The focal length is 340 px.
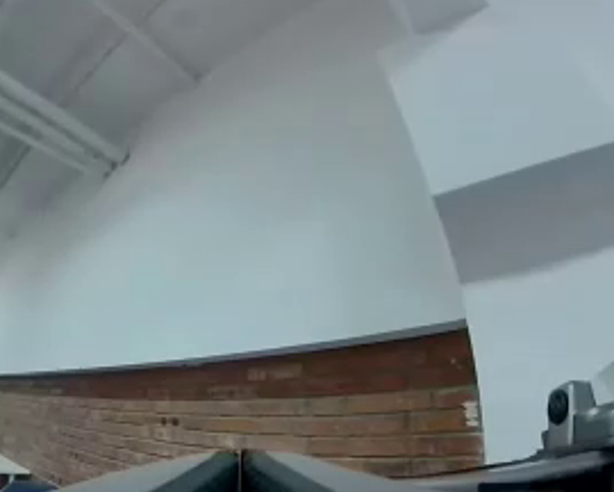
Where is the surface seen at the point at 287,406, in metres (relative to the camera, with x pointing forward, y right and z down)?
(1.112, -0.054, 0.553)

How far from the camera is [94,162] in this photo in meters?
2.21

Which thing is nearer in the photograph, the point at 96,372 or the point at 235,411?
the point at 235,411

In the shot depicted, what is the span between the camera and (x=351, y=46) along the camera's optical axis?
1.58m

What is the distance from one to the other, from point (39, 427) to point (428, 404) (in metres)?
2.53

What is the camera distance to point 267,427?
3.624 feet

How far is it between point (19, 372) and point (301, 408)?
2.37 meters

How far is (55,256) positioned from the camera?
2317 millimetres

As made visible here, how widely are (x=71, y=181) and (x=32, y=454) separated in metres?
2.45

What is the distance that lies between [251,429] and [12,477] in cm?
206.4

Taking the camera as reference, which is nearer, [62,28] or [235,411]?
[235,411]

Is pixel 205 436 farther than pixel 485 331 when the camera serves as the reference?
Yes

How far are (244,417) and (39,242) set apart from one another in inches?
111.66

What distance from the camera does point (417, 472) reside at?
858 mm

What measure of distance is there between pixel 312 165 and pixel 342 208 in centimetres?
26.1

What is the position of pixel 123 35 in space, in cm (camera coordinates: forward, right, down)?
(186.4, -111.2, -140.1)

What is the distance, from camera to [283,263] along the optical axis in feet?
3.99

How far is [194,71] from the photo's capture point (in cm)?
219.6

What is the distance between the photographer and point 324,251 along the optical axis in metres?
1.16

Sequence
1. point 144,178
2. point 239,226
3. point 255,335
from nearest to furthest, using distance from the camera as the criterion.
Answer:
point 255,335 → point 239,226 → point 144,178

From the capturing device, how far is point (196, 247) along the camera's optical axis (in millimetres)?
1469

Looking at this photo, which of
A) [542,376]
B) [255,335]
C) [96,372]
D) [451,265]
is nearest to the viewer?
[542,376]

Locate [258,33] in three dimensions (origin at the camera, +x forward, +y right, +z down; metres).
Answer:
(2.040, -0.267, -1.369)
